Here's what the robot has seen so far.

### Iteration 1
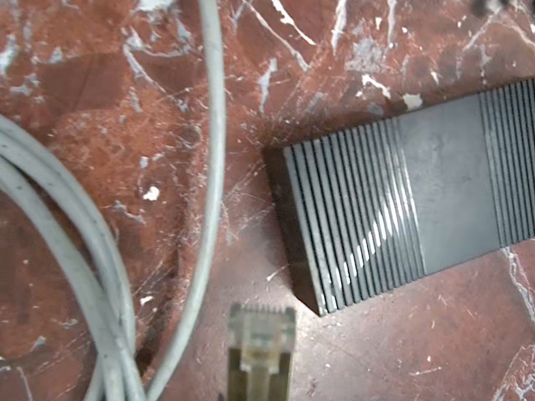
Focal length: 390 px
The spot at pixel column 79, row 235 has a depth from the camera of 156mm.
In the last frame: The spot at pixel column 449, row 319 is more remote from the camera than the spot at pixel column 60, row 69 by 55mm.
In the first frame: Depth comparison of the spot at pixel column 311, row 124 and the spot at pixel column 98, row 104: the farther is the spot at pixel column 311, row 124.

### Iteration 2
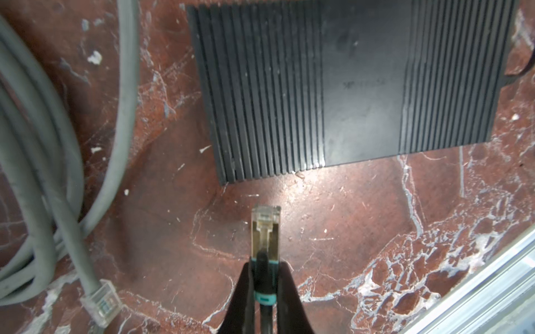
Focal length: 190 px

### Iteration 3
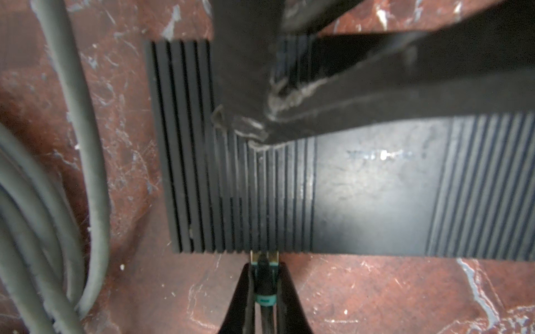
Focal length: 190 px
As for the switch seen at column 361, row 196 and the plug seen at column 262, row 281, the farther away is the plug.
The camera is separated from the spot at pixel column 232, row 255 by 100mm.

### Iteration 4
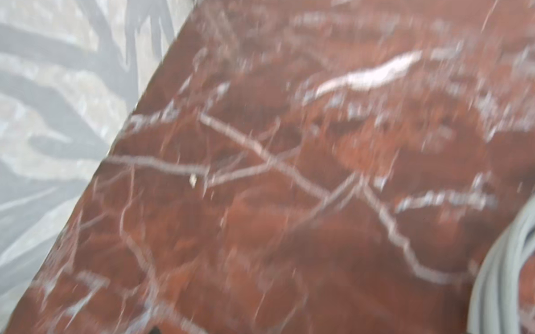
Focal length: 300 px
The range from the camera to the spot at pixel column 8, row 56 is 283mm.
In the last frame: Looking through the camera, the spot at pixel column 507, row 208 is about 150mm away.
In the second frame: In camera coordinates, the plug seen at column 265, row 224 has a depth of 83mm.
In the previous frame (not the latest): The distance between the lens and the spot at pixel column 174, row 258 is 102mm.
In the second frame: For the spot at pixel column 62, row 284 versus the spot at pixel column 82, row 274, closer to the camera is the spot at pixel column 82, row 274.
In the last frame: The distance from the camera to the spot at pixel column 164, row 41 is 426mm.
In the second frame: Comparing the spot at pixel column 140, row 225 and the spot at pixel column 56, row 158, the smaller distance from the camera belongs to the spot at pixel column 56, row 158.
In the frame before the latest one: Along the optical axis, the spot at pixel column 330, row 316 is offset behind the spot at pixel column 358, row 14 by 33mm.
